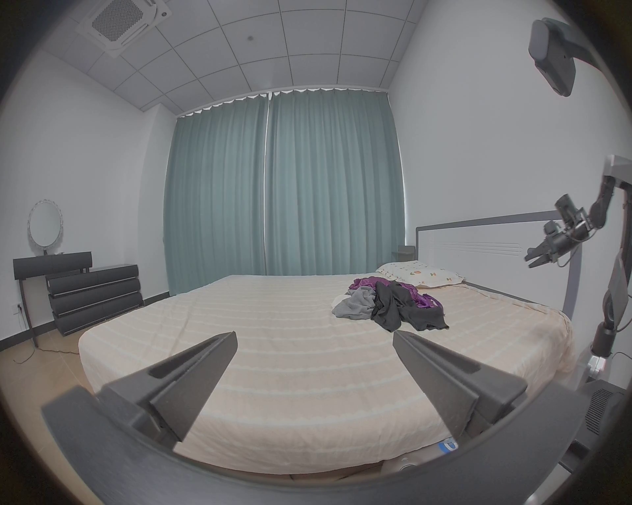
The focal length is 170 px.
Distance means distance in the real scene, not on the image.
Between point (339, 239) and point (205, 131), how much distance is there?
2478mm

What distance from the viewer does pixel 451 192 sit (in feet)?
3.558

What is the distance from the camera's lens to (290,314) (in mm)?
745

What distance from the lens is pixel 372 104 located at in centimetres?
181.6

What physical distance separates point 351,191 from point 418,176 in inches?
30.27

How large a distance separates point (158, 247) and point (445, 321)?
3.110 metres

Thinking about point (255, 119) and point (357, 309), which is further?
point (255, 119)

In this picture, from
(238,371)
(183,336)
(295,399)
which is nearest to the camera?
(295,399)

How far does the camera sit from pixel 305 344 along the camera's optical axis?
511 mm

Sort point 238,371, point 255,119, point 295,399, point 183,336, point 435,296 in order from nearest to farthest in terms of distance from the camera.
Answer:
point 295,399, point 238,371, point 183,336, point 435,296, point 255,119

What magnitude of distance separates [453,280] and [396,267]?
1.593 feet

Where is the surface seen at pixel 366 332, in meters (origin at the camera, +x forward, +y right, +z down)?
(0.563, 0.184, 0.286)

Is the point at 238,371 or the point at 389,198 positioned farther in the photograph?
the point at 389,198

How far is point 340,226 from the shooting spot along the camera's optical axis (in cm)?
193.4

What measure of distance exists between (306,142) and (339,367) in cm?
222.7

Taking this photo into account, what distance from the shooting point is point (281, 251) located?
1960mm

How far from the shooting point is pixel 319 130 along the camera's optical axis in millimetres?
1860

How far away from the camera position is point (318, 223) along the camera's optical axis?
6.346 ft

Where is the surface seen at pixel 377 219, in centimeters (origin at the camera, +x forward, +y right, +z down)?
(194.4, 73.7, -39.9)

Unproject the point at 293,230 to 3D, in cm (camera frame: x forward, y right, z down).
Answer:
(194.2, -25.0, -24.9)

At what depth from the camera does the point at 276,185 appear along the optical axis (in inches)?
75.11

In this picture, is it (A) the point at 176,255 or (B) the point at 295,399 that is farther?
(A) the point at 176,255

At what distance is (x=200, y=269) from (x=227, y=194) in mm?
1058
